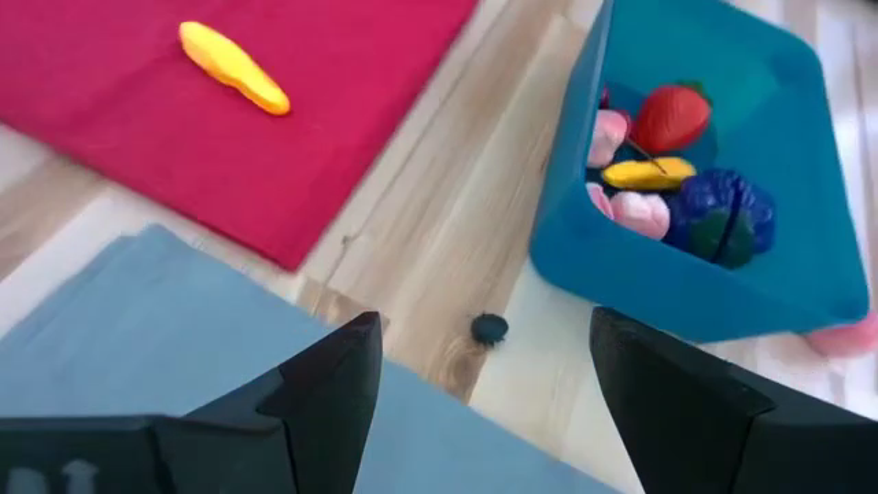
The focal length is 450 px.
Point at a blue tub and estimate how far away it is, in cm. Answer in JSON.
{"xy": [663, 41], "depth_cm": 27.2}
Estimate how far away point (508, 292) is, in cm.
21.5
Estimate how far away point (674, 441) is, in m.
0.073
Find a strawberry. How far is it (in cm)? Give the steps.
Pixel: (672, 118)
Endpoints: (670, 85), (670, 150)
Span in the image = 150 - 85 = 65 px
Physical span: about 3.8 cm
Depth = focal length * physical span / span in the image = 450 * 3.8 / 65 = 26.3 cm
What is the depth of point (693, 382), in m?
0.068
